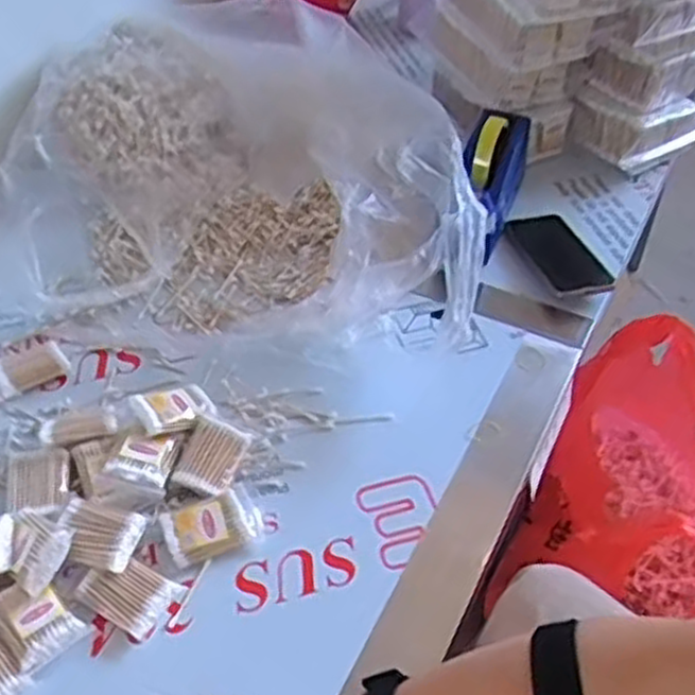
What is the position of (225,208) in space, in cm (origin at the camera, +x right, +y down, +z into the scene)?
(-15.4, -17.5, 105.9)

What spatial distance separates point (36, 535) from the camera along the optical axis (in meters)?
0.704

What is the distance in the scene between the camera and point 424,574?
0.745m

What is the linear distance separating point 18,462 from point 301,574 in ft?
0.946

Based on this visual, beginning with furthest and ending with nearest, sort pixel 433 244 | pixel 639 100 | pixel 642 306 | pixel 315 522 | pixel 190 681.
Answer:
pixel 642 306, pixel 639 100, pixel 433 244, pixel 315 522, pixel 190 681

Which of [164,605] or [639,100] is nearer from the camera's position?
[164,605]

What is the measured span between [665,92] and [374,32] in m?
0.572

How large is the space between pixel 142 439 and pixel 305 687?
10.67 inches

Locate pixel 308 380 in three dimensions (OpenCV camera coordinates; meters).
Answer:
(-0.041, 0.034, 0.872)

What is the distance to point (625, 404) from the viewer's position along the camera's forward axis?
45.99 inches

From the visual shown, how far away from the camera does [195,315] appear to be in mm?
944

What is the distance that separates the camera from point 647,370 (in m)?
1.072

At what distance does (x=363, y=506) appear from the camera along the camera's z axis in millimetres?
784

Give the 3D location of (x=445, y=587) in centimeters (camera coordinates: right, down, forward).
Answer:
(8.5, 21.0, 73.0)

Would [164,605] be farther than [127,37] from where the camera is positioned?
No

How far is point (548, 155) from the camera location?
112.7 centimetres

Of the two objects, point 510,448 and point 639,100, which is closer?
point 510,448

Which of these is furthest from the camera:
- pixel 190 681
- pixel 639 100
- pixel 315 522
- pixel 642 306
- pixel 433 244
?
pixel 642 306

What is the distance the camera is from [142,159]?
3.498 feet

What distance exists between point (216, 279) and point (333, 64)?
0.302 m

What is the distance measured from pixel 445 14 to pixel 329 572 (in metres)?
0.785

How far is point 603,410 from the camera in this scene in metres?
1.196

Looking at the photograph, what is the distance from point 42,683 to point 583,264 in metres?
0.713
